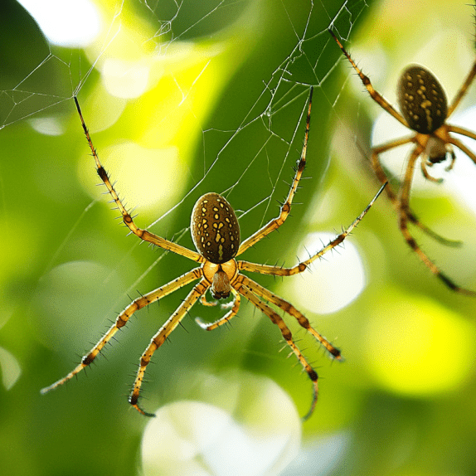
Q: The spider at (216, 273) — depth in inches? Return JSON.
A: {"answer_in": 3.4}
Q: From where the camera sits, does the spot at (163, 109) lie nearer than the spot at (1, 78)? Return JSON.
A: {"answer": false}
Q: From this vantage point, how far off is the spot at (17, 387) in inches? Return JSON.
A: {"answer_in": 3.7}
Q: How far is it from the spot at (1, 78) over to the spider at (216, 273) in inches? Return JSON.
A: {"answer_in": 1.6}
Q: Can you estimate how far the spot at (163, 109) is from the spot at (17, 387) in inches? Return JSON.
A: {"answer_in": 2.1}
